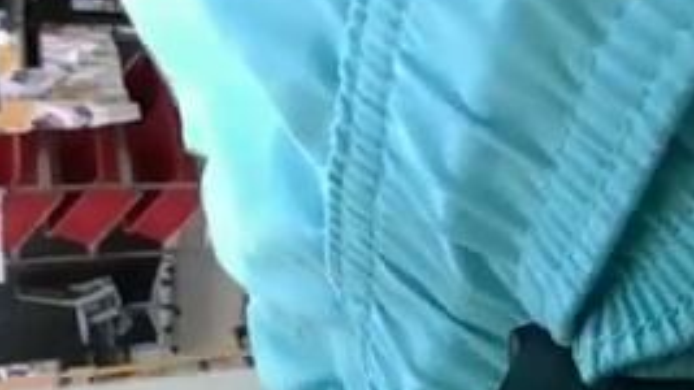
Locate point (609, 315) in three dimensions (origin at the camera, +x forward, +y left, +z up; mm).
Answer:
(90, -29, -13)

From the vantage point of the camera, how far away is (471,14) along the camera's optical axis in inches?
3.98

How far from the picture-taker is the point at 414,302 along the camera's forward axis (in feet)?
0.382

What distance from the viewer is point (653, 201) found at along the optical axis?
89mm

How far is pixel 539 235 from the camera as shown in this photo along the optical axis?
0.325 feet

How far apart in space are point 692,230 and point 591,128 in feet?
0.053

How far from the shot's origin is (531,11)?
0.096 meters

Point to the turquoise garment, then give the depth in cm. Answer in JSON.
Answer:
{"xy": [495, 92], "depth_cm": 9.9}

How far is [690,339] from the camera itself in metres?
0.084

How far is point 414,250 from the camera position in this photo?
0.115m

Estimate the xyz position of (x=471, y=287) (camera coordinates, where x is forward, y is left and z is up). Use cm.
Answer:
(10.9, -1.7, -1.2)

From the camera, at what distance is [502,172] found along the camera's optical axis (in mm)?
101
